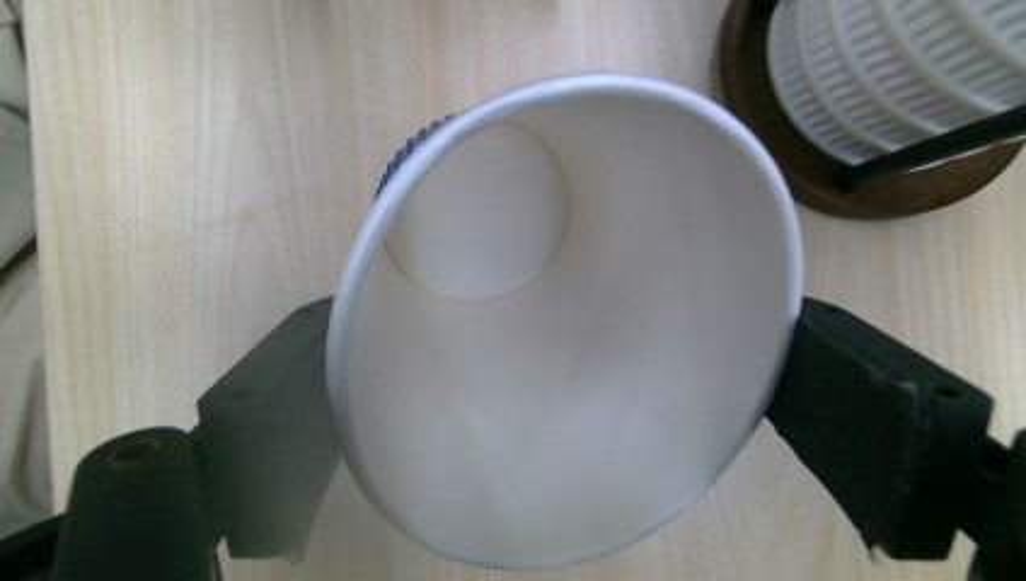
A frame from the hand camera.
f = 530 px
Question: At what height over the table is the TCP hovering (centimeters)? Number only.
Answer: 6.5

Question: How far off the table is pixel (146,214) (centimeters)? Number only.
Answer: 0.0

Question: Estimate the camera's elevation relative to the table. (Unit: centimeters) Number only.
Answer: 17.7

